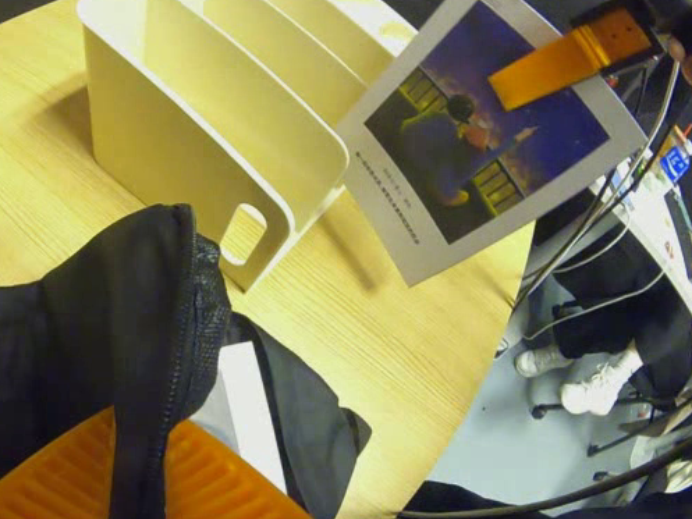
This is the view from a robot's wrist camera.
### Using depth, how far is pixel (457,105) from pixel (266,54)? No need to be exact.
That's roughly 20 cm.

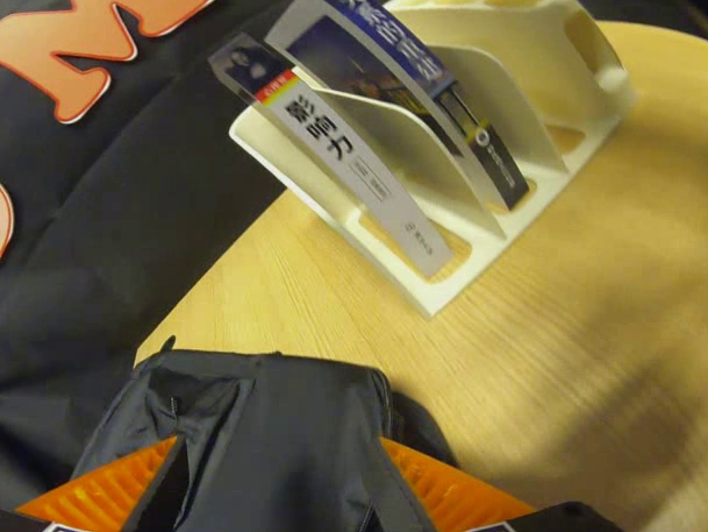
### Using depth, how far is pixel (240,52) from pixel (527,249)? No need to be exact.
That's roughly 24 cm.

